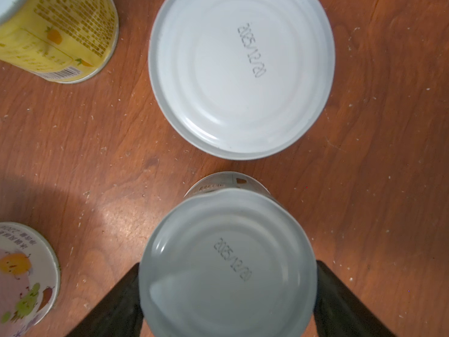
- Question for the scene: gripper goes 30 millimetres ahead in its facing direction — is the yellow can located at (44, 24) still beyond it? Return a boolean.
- true
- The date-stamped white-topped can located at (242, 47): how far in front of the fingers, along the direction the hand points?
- 3.2 centimetres or so.
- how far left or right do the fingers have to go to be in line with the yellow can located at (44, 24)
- Close to 8.6 centimetres left.
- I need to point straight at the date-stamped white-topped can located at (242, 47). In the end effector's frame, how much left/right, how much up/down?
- It's 0.8 centimetres right and 8.7 centimetres up in the gripper's frame.
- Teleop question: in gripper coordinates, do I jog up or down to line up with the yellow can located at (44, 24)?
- To aim directly at the yellow can located at (44, 24), the end effector must shift, in its own frame, up.
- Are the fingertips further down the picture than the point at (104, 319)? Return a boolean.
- False.
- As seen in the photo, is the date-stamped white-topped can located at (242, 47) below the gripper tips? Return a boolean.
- False.
